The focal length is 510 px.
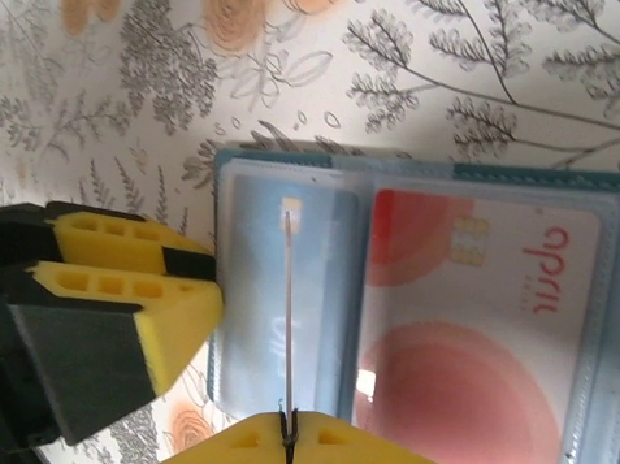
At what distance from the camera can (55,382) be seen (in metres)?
0.150

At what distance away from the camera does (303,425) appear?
82 millimetres

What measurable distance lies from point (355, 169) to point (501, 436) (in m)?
0.082

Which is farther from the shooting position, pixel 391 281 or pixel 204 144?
pixel 204 144

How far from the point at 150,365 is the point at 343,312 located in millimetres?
64

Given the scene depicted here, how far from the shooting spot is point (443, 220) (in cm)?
12.8

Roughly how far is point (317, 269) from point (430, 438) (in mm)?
57

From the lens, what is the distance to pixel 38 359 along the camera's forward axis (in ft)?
0.474

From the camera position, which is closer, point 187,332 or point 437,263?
point 437,263

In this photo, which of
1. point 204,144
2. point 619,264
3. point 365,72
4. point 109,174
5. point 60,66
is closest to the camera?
point 619,264

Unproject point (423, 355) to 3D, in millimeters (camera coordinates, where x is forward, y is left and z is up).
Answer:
(136, -30, -33)

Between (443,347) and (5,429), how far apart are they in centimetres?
13.9

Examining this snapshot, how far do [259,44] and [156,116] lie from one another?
73 millimetres

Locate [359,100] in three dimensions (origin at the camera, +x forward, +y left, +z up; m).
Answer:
(0.156, -0.015, 0.040)

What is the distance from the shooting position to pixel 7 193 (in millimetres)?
388

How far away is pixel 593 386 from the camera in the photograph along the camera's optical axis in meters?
0.114

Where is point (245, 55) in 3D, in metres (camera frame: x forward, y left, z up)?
(0.190, 0.024, 0.066)

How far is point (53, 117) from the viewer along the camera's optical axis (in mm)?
315

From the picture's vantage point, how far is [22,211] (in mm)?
186

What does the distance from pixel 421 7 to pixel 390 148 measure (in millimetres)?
39

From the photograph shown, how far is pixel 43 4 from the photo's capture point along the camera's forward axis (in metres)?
0.314

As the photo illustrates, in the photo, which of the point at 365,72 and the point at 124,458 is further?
the point at 124,458

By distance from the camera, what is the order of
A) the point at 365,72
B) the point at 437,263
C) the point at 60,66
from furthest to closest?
1. the point at 60,66
2. the point at 365,72
3. the point at 437,263
